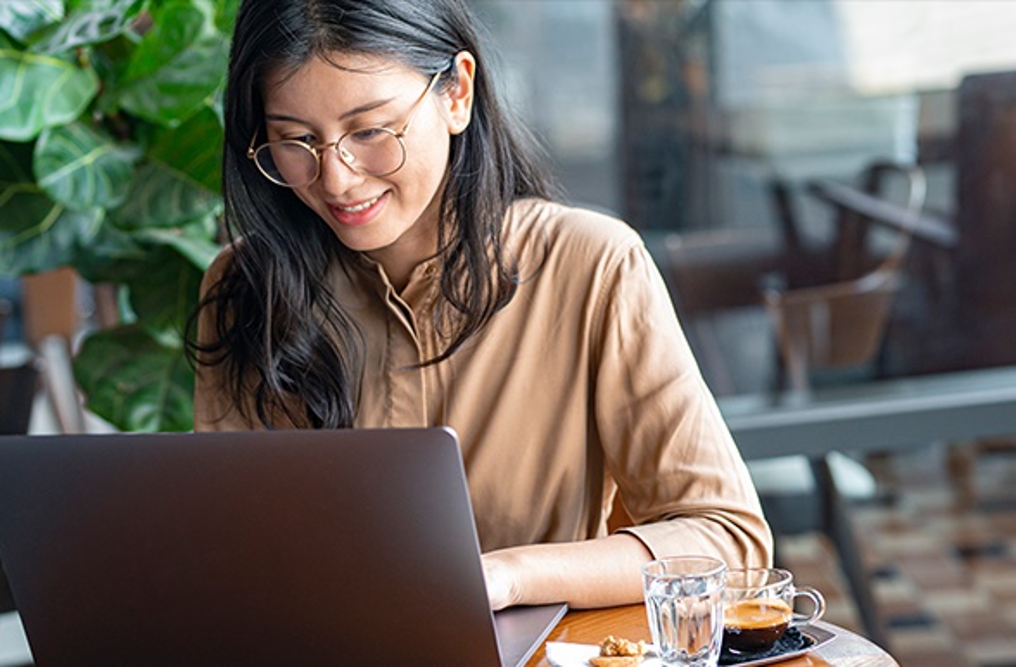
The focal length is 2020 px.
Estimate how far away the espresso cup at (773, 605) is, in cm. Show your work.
Endpoints: (723, 611), (825, 611)
Physical size: about 7.1 cm
Size in the image = 825 - 723 = 102 px
Distance = focal length * physical size / size in the image = 2020 * 7.1 / 102 = 140.6 cm
